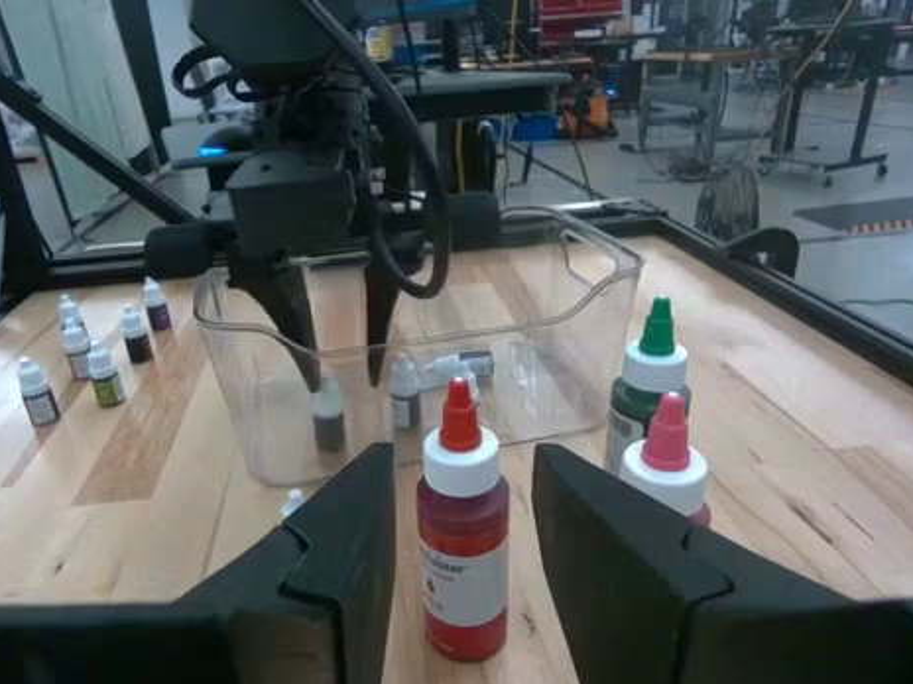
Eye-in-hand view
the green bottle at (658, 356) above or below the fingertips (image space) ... Above.
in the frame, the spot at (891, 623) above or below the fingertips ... Below.
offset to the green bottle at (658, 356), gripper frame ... 0.102 m to the right, 0.044 m down, 0.169 m forward.
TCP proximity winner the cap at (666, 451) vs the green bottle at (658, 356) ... The cap.
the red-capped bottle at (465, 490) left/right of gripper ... Right.
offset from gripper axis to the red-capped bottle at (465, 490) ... 0.011 m to the right, 0.065 m down.
